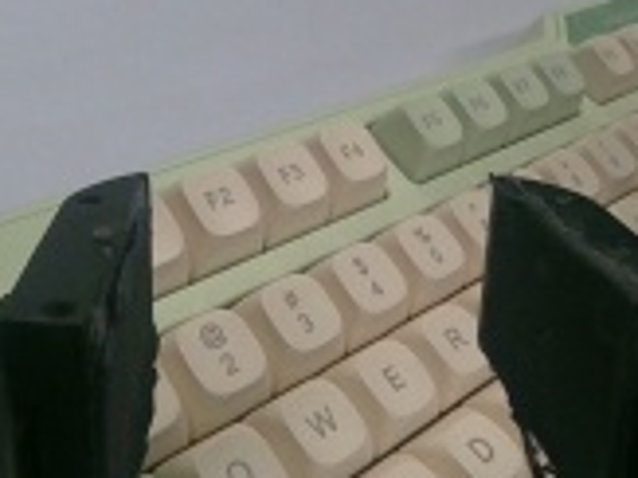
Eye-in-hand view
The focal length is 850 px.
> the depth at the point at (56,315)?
0.073 m
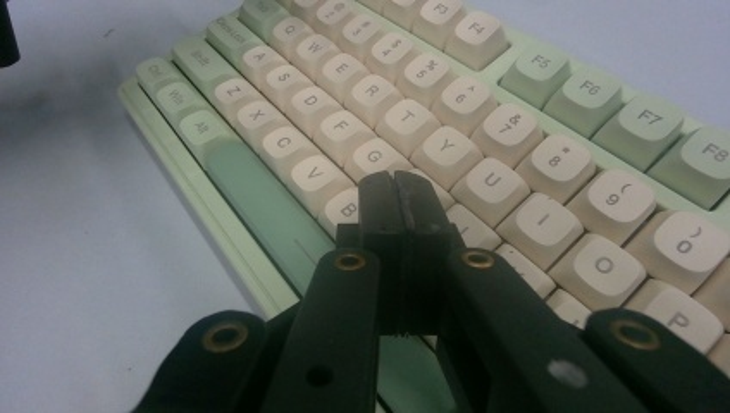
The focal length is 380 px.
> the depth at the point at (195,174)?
0.139 m
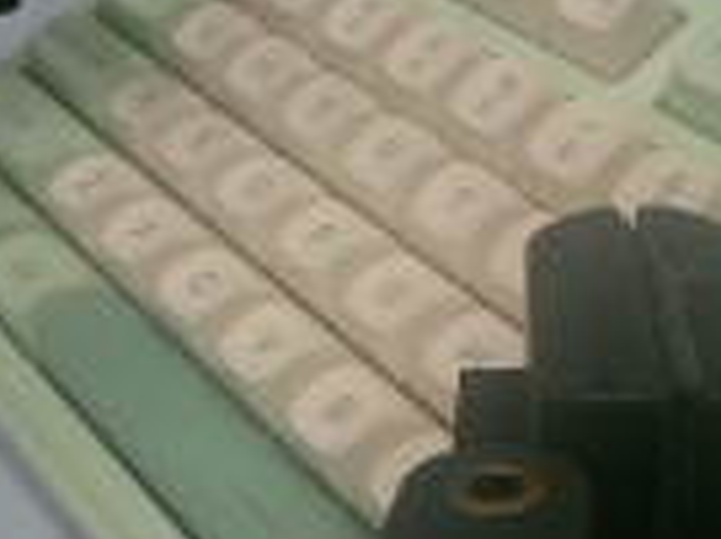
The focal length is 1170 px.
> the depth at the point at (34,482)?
0.220 m
